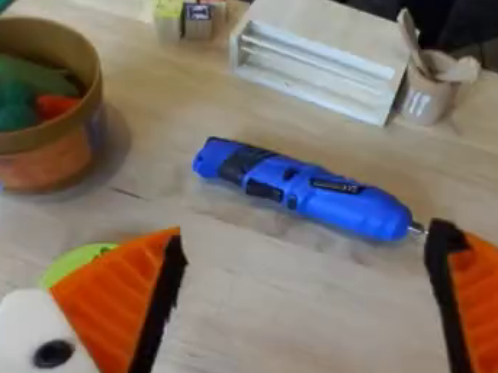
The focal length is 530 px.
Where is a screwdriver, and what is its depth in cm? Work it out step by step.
Pixel: (302, 190)
Opposite edges: (300, 215), (318, 166)
Apparent size = sqrt((318 - 300)^2 + (215 - 166)^2) = 52 px
Real size: about 4.8 cm
Depth = focal length * real size / apparent size = 530 * 4.8 / 52 = 48.9 cm
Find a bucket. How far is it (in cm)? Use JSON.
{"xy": [7, 103], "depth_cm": 42.0}
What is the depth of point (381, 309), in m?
0.466
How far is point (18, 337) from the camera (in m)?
0.120
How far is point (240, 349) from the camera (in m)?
0.436
